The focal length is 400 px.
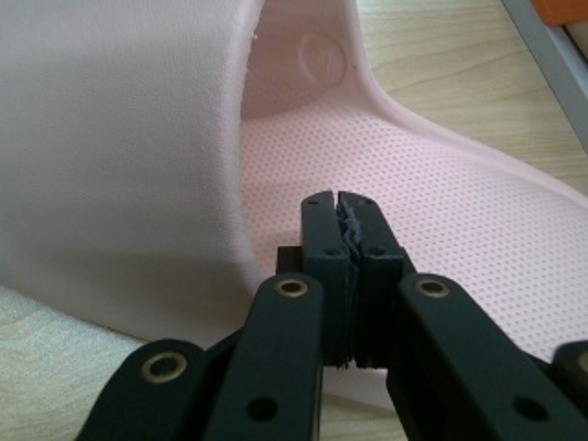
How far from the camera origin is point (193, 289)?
3.35 inches

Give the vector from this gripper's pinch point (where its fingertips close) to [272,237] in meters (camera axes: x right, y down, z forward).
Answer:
(-0.016, -0.003, 0.001)

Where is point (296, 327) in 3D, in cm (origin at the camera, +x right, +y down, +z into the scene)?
(0.0, 1.7, 6.1)

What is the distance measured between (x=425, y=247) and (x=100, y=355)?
97mm

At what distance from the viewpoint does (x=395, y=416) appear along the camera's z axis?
122 mm

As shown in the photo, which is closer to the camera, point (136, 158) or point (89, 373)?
point (136, 158)

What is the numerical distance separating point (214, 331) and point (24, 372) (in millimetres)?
58

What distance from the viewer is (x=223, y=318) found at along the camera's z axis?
0.301 ft

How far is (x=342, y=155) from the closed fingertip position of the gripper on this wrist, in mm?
33

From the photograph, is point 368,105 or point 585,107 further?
point 585,107

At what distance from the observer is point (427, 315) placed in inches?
2.50

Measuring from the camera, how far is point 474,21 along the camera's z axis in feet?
0.661

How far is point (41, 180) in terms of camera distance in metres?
0.088

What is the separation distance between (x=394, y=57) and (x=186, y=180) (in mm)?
139

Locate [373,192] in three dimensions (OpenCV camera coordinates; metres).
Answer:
(0.024, -0.009, 0.122)

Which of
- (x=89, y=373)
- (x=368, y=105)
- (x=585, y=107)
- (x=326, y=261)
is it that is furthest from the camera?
(x=585, y=107)

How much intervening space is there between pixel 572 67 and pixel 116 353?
0.728 ft

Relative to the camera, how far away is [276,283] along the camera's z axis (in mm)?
72

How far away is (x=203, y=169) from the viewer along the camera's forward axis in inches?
3.00

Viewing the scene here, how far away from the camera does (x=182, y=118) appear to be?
7.5cm

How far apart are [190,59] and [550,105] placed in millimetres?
183

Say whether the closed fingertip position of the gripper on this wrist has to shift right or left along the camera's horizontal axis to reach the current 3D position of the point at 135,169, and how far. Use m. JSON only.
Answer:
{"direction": "left", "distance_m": 0.042}

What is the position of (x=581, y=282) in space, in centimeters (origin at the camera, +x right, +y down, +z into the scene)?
(8.4, 1.8, 11.5)

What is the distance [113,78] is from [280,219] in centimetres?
5.7

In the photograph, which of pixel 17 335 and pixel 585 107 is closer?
pixel 17 335

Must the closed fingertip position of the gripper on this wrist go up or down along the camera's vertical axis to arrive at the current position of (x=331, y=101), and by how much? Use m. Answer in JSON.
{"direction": "up", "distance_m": 0.048}

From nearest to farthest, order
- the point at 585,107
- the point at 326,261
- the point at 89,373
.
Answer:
1. the point at 326,261
2. the point at 89,373
3. the point at 585,107
